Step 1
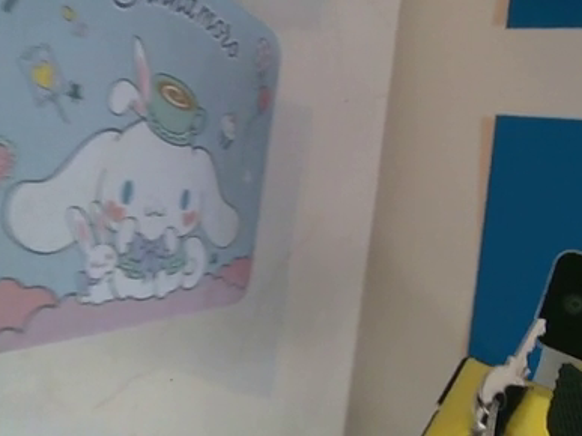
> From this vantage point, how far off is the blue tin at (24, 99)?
0.147 m
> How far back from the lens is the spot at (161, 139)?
0.204 m
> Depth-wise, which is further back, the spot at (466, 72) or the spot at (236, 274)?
The spot at (466, 72)
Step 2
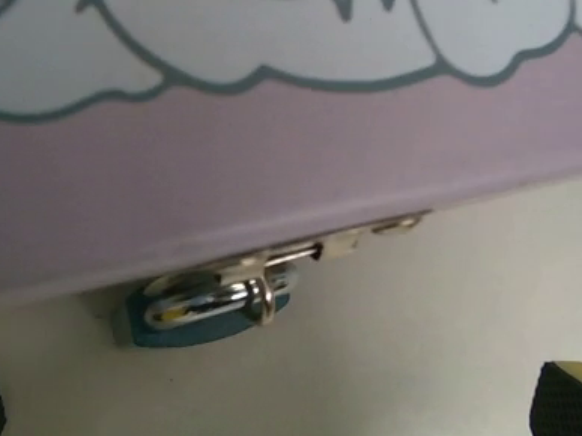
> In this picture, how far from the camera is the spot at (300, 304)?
0.119 m
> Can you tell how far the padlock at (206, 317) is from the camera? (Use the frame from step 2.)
0.101 m
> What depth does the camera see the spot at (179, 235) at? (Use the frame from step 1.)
0.224 m
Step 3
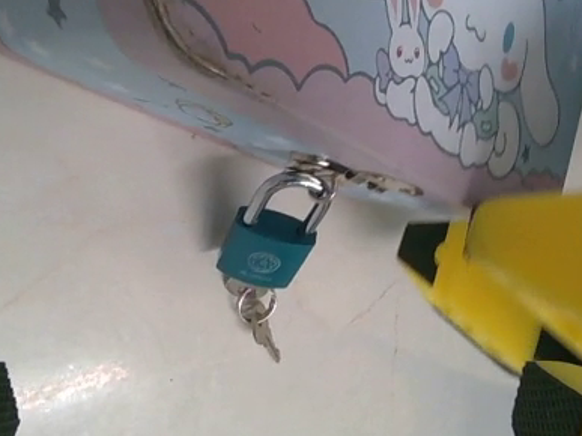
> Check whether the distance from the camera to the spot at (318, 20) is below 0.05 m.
No
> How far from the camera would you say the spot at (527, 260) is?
0.135 m
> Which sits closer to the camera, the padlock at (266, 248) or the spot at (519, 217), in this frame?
The spot at (519, 217)
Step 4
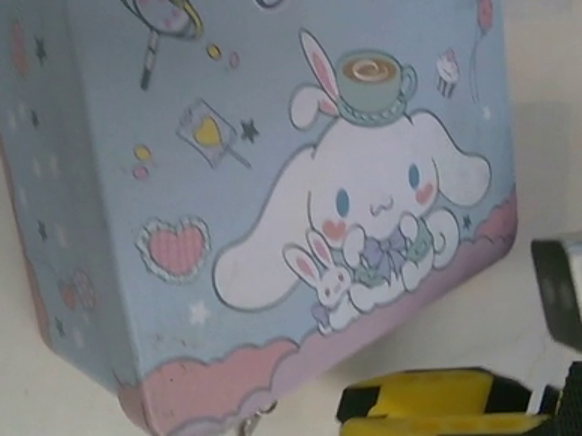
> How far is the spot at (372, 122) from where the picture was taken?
0.173 m
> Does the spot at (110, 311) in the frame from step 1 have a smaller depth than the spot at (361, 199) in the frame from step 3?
Yes
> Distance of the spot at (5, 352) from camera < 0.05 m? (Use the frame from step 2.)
No
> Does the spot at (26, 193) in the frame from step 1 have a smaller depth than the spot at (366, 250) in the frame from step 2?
No
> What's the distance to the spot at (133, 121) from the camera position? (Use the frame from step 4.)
0.125 m
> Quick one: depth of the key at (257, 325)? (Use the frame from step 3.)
0.212 m
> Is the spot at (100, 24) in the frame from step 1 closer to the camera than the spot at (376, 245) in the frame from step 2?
No
